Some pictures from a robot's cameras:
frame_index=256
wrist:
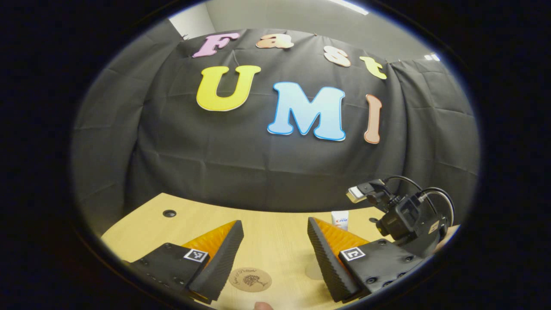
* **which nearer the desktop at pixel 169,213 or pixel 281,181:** the desktop at pixel 169,213
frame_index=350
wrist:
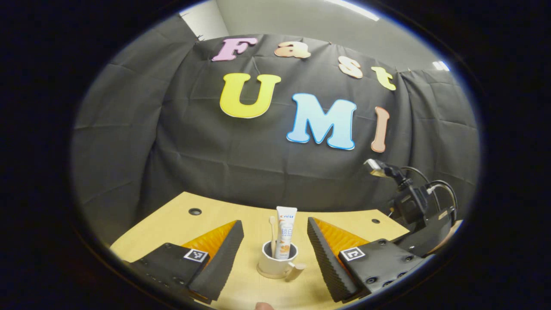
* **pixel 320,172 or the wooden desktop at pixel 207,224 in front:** the wooden desktop at pixel 207,224
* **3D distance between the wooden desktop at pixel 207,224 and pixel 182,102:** 86 centimeters
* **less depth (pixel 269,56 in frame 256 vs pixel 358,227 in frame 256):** pixel 358,227 in frame 256
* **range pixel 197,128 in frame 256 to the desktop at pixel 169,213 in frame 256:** 52 centimeters
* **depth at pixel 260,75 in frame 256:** 68 centimeters
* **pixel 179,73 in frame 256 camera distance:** 58 centimeters
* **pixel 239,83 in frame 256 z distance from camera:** 67 centimeters
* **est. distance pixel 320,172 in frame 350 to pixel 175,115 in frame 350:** 105 centimeters
